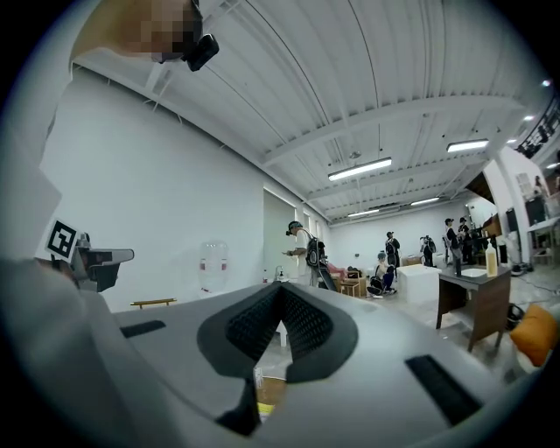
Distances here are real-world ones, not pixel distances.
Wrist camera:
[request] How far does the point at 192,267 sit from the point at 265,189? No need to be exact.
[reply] 2.0m.
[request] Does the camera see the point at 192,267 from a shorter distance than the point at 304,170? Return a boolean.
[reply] True
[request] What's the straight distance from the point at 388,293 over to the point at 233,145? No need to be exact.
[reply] 4.7m.
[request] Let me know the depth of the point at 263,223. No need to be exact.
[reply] 2.3m.
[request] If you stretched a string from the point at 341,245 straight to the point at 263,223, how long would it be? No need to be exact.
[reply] 4.0m.
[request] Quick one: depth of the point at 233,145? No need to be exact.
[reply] 1.8m.
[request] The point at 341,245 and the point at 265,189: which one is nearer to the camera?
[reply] The point at 265,189.
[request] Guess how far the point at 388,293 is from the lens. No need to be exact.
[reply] 2.6m.
